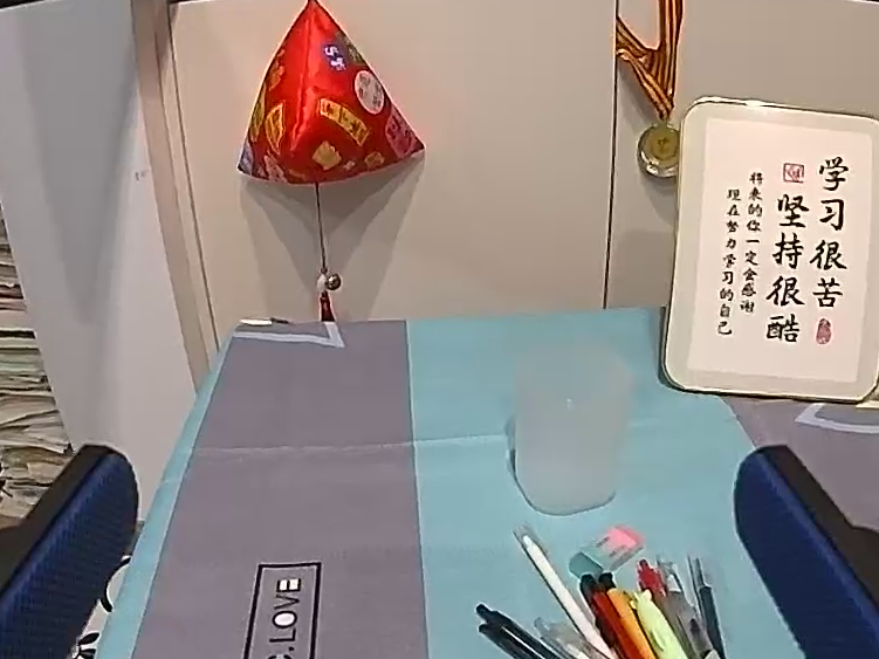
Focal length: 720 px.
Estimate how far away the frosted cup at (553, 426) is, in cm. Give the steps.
Real span ~ 7.4 cm
Opposite edges: (510, 422), (626, 434)
Span in the image = sqrt((626 - 510)**2 + (434 - 422)**2) = 117 px
Distance = focal length * real span / span in the image = 720 * 7.4 / 117 = 45.5 cm
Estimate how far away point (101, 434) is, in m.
0.927
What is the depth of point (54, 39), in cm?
70.9
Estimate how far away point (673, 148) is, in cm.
82.4
